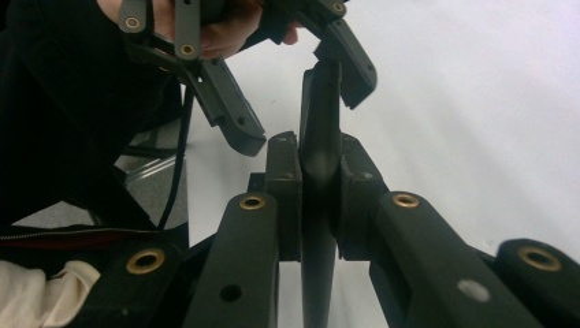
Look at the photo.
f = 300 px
What is the depth value of point (482, 90)? Tell me briefly. About 29.1 centimeters.
Is it point (274, 152) or point (416, 151) that's farther from the camera? Tell me briefly. Point (416, 151), by depth.
Is point (468, 192) nearer the camera than point (553, 70) is? yes
What's the distance from my viewpoint to point (296, 250)? Answer in a sentence. I'd estimate 8.5 centimeters.
Camera-to-point (367, 272) range? Tell me briefly. 23.2 centimeters from the camera.
If I drew a straight line from point (274, 152) to point (416, 151), how long would it be? Answer in a sentence. They're about 21.9 centimeters apart.
